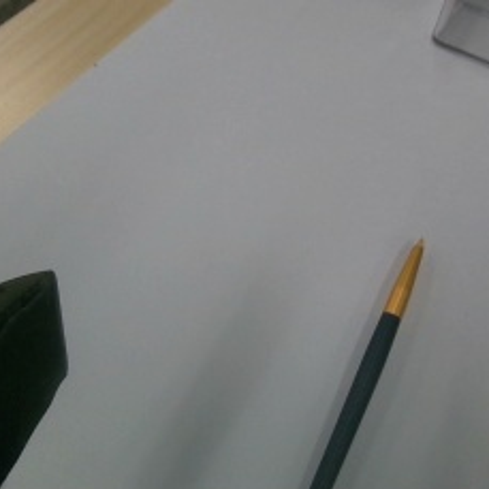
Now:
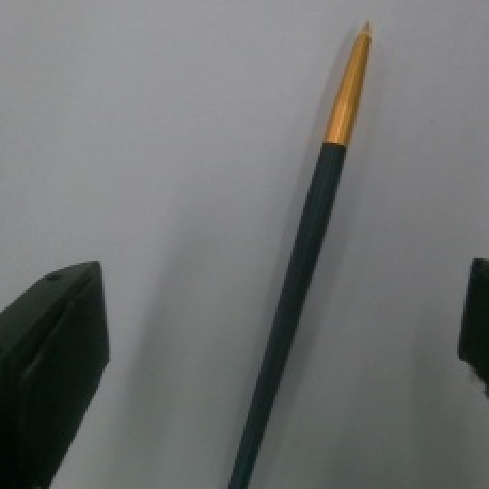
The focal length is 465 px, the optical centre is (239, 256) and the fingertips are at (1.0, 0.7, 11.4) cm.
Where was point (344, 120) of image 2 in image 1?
[401, 299]
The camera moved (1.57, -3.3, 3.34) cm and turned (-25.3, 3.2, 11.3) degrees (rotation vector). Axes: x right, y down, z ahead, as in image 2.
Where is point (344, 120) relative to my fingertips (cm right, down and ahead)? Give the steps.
In image 1: (401, 299)
Lens distortion: small
Without the rotation = (401, 299) rotated by (25.3, -3.2, -11.3) degrees = (367, 56)
Shift in y = 56 - 120 = -64 px
Pixels from centre = 56 - 256 = -200 px
Depth = (focal length · move down - pixels from centre · move ahead) / shift = (465 · (-3.3) - (-200) · 3.34) / (-64) = (-1534.5 - (-668)) / (-64) = -866.5 / (-64) = 13.5 cm
Right of the camera = (x - centre x) · depth / focal length = (344 - 239) · 13.5 / 465 = 3.0 cm
Down from the camera = (y - centre y) · depth / focal length = (120 - 256) · 13.5 / 465 = -3.9 cm
Offset = (right, down, depth) - fingertips = (3.0, -3.9, 13.5) - (1.0, 0.7, 11.4) = (2.0, -4.6, 2.1) cm
Would the fingertips close on that exact spot? no
